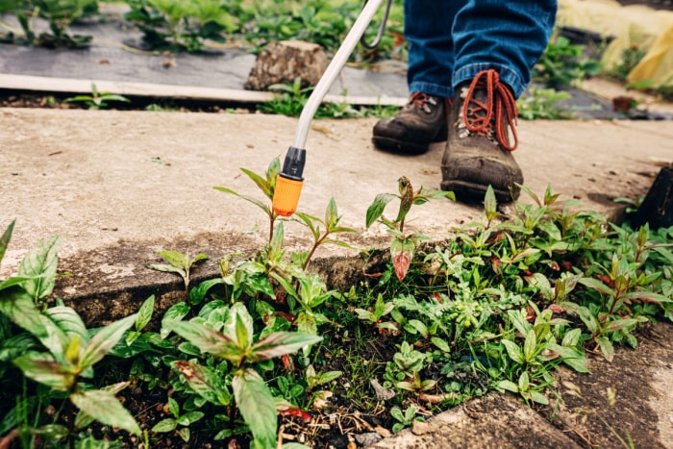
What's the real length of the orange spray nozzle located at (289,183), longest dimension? 7.2 cm.
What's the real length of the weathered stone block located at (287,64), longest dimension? 16.8 cm.
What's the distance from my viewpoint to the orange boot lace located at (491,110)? 89.3 cm.
